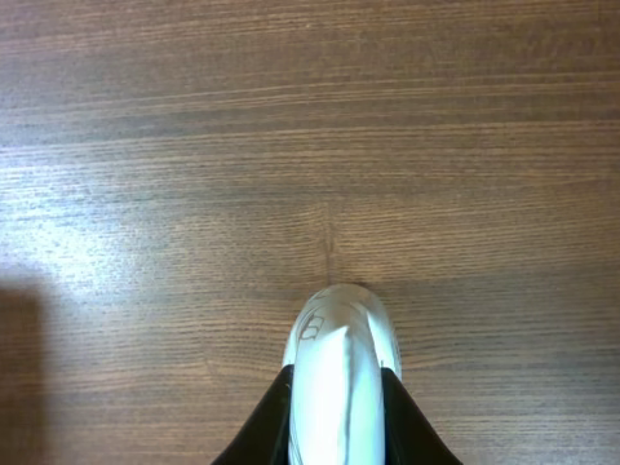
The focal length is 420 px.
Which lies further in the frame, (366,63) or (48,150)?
(48,150)

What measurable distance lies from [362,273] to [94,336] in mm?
167

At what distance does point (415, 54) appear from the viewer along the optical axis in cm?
24.3

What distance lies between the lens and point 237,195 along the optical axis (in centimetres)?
25.5

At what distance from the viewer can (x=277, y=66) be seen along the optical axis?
25.3 centimetres

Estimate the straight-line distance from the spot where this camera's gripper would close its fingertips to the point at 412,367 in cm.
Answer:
16.2

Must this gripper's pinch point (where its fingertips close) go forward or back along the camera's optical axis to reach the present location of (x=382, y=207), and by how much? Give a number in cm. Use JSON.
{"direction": "forward", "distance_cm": 15.0}

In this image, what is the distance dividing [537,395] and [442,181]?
5.41 inches

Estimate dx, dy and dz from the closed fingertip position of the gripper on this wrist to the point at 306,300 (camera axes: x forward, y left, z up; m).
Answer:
(0.155, 0.009, -0.006)

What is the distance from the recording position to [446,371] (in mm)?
239

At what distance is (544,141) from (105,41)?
0.27 m

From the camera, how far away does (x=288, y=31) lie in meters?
0.25

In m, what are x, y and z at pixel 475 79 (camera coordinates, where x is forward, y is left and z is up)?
(0.238, -0.098, 0.090)

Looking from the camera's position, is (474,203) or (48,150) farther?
(48,150)

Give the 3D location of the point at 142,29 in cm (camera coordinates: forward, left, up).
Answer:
(26.3, 10.1, 12.4)

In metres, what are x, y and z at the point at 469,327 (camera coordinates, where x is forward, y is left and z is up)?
(0.238, -0.094, -0.056)

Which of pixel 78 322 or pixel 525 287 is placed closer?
pixel 525 287

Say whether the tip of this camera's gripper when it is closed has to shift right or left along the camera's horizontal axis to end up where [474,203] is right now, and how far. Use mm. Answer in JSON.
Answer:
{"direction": "right", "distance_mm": 89}

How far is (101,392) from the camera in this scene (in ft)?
0.87

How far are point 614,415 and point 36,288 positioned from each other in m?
0.35

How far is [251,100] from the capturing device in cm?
25.4

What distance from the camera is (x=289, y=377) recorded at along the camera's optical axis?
0.08m

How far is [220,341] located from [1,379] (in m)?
0.14

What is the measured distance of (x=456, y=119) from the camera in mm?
240

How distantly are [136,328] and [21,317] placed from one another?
73mm
